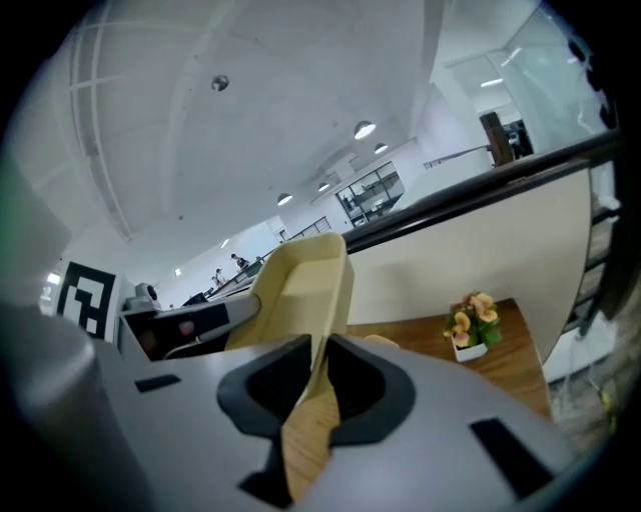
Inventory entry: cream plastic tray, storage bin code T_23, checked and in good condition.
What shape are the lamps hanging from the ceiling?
They are dome-shaped, like upturned bowls.

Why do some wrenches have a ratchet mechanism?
A ratchet lets you keep turning a fastener in one direction without lifting the wrench off and repositioning it.

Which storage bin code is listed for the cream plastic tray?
The listed storage bin code is T_23.

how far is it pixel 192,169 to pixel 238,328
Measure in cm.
379.7 cm.

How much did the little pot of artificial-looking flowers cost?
Can't tell from the photo.

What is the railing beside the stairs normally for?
Holding on and preventing falls.

